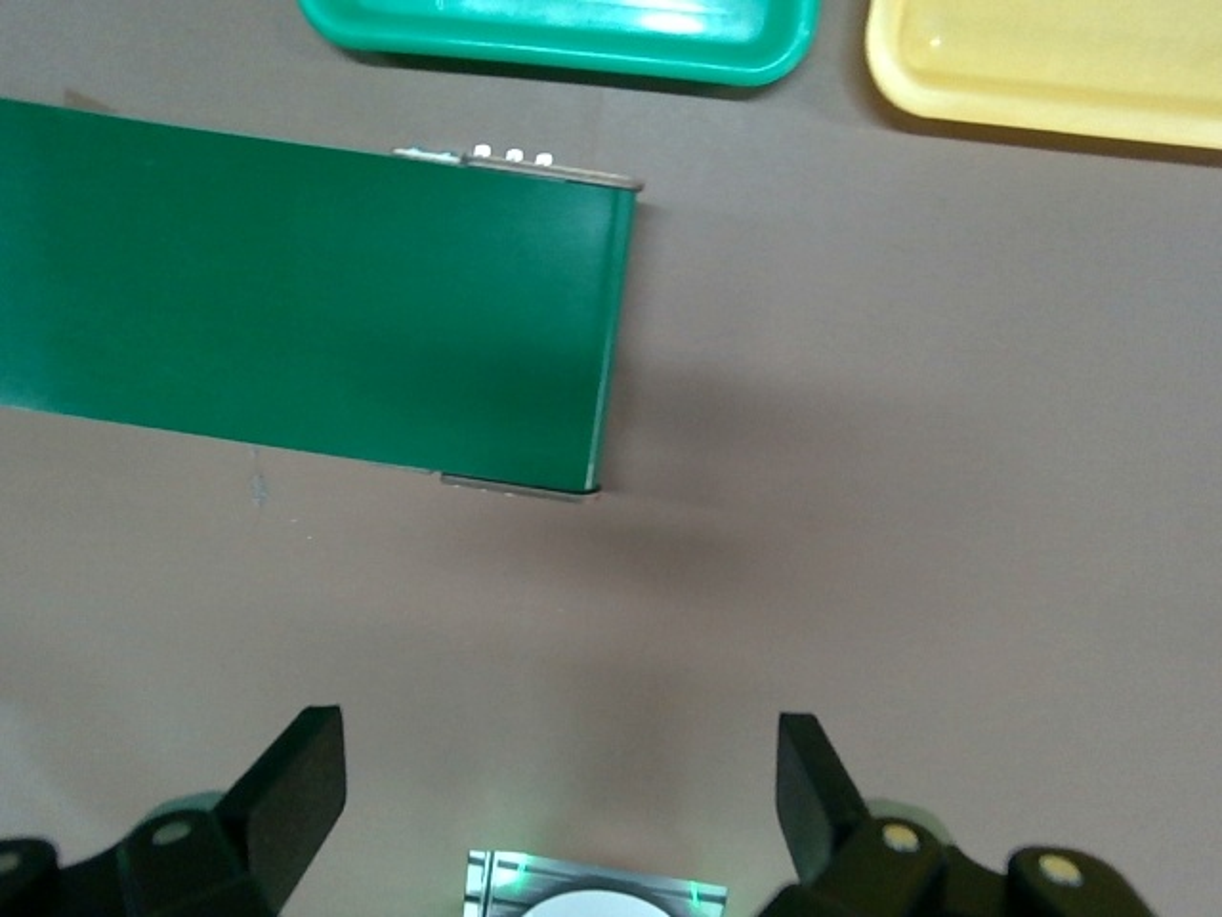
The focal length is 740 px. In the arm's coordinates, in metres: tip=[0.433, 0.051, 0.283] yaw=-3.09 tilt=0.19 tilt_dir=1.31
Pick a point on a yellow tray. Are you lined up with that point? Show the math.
Yellow tray: pixel (1104, 67)
Where the gripper would land: (620, 421)
Error right in the image ≈ 0.243 m
Error up in the image ≈ 0.185 m
Image right, in the arm's axes = (cos(yaw), sin(yaw)) = (cos(-3.09), sin(-3.09)) = (-0.999, -0.052)
Image up, in the arm's axes = (-sin(yaw), cos(yaw)) = (0.052, -0.999)
Move = error right · image right + error up · image up = 0.243 · (-0.999, -0.052) + 0.185 · (0.052, -0.999) = (-0.233, -0.197) m
Target = tip + move = (0.433, 0.051) + (-0.233, -0.197) = (0.200, -0.146) m
Length of the move = √((-0.233)² + (-0.197)²) = 0.305 m
Lined up (within 0.02 m)? 0.305 ≥ 0.02, so no
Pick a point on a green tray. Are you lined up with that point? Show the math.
Green tray: pixel (739, 42)
Where the gripper would land: (620, 421)
Error right in the image ≈ 0.062 m
Error up in the image ≈ 0.199 m
Image right, in the arm's axes = (cos(yaw), sin(yaw)) = (cos(-3.09), sin(-3.09)) = (-0.999, -0.052)
Image up, in the arm's axes = (-sin(yaw), cos(yaw)) = (0.052, -0.999)
Move = error right · image right + error up · image up = 0.062 · (-0.999, -0.052) + 0.199 · (0.052, -0.999) = (-0.052, -0.202) m
Target = tip + move = (0.433, 0.051) + (-0.052, -0.202) = (0.381, -0.151) m
Length of the move = √((-0.052)² + (-0.202)²) = 0.209 m
Lined up (within 0.02 m)? 0.209 ≥ 0.02, so no
